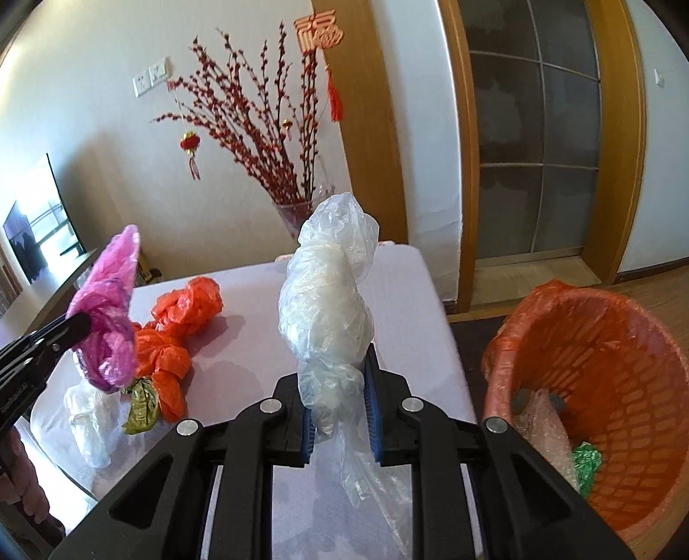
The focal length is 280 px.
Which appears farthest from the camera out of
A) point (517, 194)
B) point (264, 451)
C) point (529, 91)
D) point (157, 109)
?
point (517, 194)

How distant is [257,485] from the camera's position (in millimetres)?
46

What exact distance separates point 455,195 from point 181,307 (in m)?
0.85

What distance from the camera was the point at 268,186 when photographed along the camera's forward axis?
0.53 meters

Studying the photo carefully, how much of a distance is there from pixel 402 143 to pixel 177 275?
1.08 metres

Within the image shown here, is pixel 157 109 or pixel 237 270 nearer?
pixel 237 270

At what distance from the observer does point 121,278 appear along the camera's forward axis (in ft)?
0.54

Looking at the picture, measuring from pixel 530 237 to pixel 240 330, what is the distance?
1.46 metres

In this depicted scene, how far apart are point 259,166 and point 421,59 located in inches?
22.37

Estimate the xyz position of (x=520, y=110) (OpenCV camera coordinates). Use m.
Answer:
(0.754, -0.730, 0.835)

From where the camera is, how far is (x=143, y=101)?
0.63m

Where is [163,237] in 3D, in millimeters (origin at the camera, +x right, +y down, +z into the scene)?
(-766, -184, 981)

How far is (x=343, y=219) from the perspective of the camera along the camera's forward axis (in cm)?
12.6

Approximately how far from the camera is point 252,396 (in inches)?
9.20

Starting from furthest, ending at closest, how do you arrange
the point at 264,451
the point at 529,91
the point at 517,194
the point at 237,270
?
the point at 517,194 → the point at 529,91 → the point at 237,270 → the point at 264,451

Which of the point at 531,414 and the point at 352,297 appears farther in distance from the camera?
the point at 531,414

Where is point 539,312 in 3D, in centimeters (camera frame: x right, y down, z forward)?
(19.7, 3.2, 22.7)

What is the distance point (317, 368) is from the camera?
87 mm

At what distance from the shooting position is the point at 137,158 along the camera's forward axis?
30.03 inches

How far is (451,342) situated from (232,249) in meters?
0.96

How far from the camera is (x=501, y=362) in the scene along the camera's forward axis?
201 millimetres

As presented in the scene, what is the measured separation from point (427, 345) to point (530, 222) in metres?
1.32
